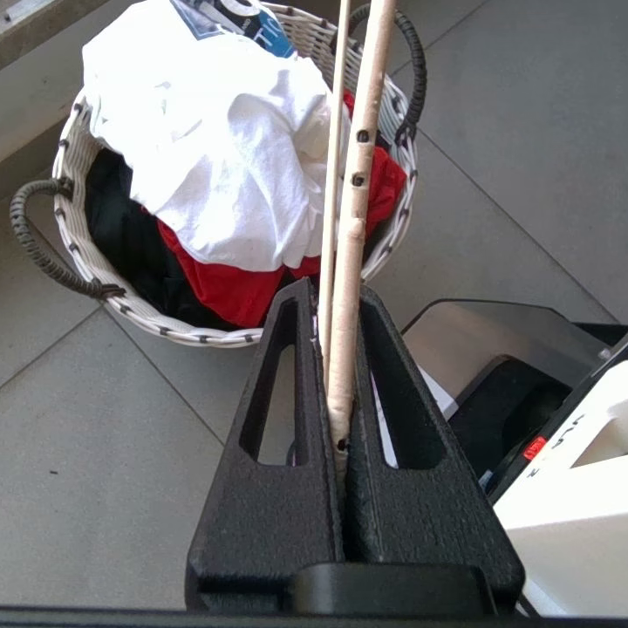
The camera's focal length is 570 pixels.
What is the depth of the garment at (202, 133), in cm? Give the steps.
Actual span ≈ 18.2 cm
Opposite edges: (195, 259), (208, 37)
Apparent span = sqrt((208 - 195)^2 + (259 - 37)^2) = 222 px
Depth = focal length * actual span / apparent span = 570 * 18.2 / 222 = 46.7 cm
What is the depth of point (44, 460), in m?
0.796
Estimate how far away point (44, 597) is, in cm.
75.7
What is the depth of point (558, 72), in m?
1.010
